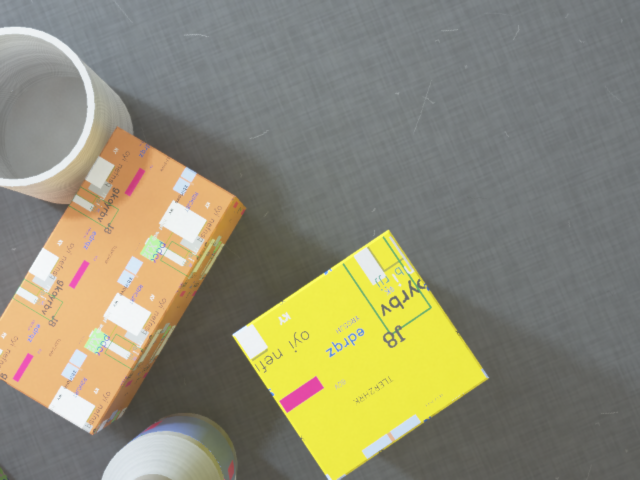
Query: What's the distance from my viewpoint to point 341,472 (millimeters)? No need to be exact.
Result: 388 millimetres.
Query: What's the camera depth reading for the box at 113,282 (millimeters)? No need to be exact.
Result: 499 millimetres.
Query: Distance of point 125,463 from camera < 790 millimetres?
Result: Yes.
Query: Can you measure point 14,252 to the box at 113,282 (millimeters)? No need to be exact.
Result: 103 millimetres.
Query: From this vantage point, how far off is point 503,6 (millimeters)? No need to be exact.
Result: 581 millimetres.
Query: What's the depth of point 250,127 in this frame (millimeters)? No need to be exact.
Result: 578 millimetres.
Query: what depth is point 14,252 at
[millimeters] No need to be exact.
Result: 575 millimetres.
